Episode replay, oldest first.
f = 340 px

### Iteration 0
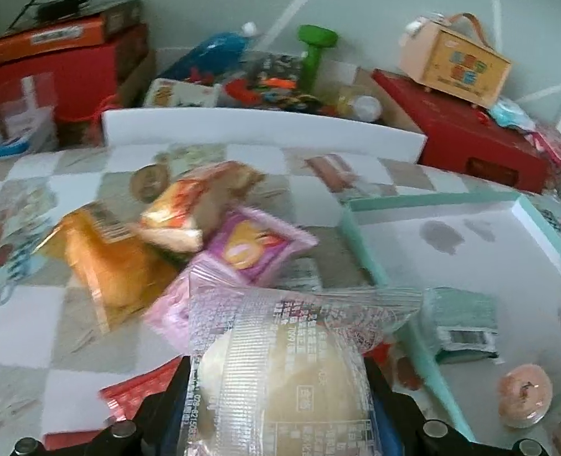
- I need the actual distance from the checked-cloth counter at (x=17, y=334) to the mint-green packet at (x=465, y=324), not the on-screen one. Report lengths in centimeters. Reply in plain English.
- approx 32.3 cm
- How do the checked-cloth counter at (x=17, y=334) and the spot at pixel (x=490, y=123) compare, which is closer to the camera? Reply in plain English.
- Closer: the checked-cloth counter at (x=17, y=334)

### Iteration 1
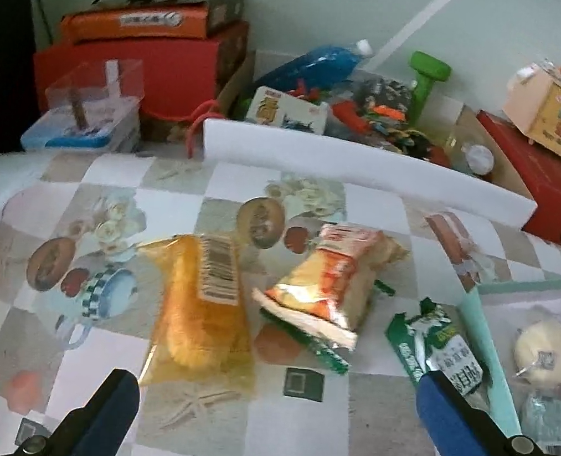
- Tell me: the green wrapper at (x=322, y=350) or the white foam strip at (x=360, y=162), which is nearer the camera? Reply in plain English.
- Closer: the green wrapper
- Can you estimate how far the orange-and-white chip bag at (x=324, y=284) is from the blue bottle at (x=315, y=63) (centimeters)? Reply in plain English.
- About 44.0 cm.
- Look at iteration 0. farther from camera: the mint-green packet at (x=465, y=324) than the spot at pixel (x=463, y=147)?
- No.

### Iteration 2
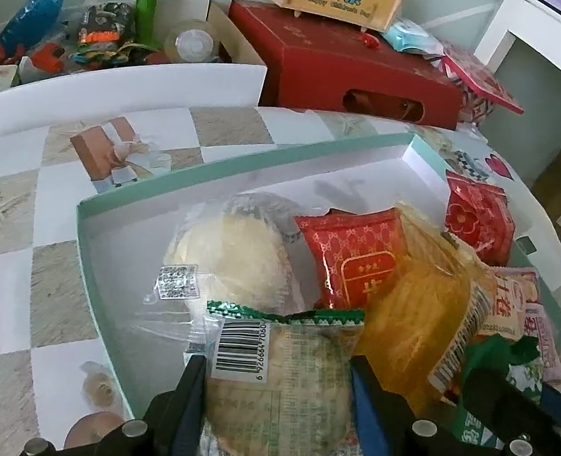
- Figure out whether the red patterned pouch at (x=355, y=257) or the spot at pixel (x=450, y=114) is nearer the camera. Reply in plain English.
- Pretty sure it's the red patterned pouch at (x=355, y=257).
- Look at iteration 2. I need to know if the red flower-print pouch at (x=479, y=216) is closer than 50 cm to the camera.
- Yes.
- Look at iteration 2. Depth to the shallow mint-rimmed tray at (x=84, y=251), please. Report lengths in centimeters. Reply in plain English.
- Looks like 15.4 cm.
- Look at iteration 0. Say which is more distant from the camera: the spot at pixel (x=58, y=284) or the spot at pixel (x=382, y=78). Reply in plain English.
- The spot at pixel (x=382, y=78) lies farther out.
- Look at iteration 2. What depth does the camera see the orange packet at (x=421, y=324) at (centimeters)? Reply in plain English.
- That's 11.8 cm.
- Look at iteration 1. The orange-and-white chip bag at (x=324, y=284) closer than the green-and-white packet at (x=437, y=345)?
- Yes.
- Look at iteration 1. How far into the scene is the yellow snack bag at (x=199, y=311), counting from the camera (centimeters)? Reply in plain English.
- Around 17.0 cm.
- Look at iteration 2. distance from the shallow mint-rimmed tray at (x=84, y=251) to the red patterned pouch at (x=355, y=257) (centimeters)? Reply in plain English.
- About 13.7 cm apart.
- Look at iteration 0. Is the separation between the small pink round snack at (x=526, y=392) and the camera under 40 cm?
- Yes.
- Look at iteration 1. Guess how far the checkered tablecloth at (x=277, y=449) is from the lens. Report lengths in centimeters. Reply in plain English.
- Its depth is about 16.1 cm.
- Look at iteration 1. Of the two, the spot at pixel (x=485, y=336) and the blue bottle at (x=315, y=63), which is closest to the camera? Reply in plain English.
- The spot at pixel (x=485, y=336) is in front.
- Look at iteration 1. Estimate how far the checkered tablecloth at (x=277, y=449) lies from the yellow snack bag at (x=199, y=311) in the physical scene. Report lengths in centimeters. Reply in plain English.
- ~9.0 cm
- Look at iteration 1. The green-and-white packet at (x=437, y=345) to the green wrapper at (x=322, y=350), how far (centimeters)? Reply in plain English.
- Just about 7.8 cm.
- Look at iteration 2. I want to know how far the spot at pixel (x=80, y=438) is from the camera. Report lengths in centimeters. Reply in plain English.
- It's roughly 11.4 cm from the lens.
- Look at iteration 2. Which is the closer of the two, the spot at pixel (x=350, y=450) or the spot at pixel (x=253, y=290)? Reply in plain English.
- The nearer one is the spot at pixel (x=350, y=450).
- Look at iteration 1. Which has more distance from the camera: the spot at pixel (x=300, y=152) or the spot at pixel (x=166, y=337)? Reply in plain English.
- The spot at pixel (x=300, y=152) is further away.
